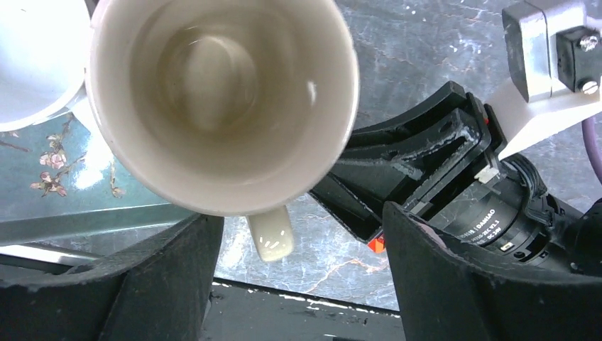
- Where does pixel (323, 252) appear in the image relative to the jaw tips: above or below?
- Pixel (323, 252) appears below the jaw tips in the image.
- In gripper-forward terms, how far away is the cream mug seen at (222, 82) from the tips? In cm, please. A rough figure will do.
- Close to 12 centimeters.
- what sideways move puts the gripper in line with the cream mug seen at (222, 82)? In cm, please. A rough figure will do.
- Around 6 centimeters to the left.
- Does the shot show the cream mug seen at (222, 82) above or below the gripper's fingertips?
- The cream mug seen at (222, 82) appears above the gripper's fingertips in the shot.
